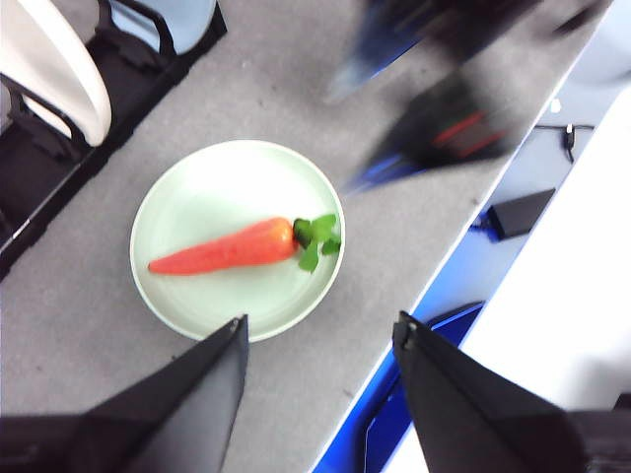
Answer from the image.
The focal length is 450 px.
Seen from the wrist camera, the rack at (30, 197) is offset from the fingertips by 12 in to the left.
In the pointing direction, the distance still to close between the jaws and the rack at (30, 197) is 13 in.
